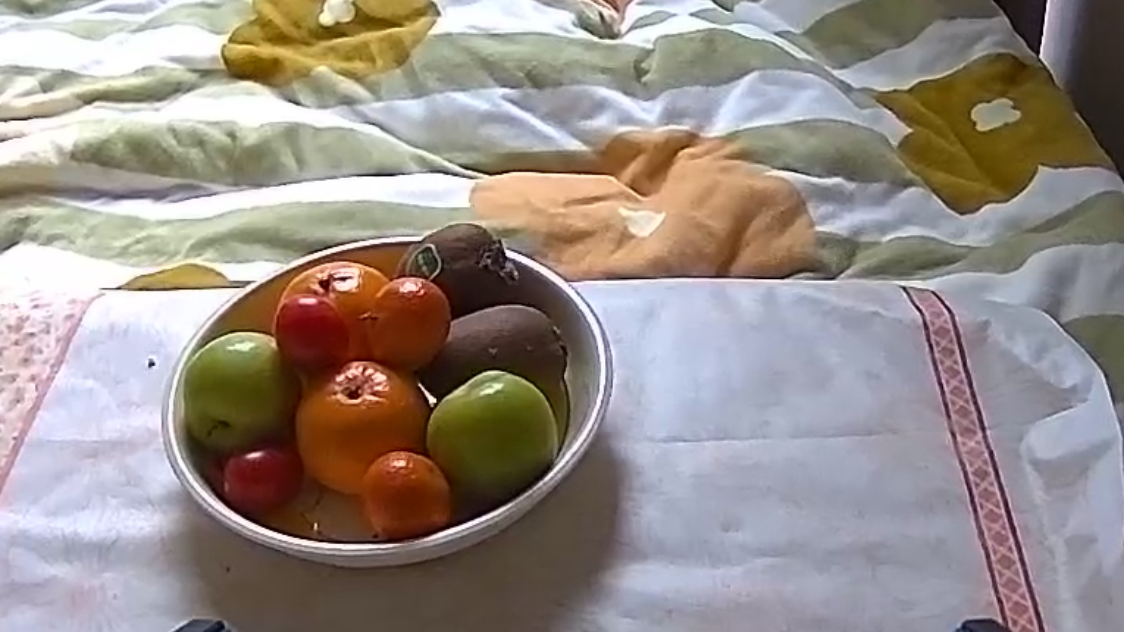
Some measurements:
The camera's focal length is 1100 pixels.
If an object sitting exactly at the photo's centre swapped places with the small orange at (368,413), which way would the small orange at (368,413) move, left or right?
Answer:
Right
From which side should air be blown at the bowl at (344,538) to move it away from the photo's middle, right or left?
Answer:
Right
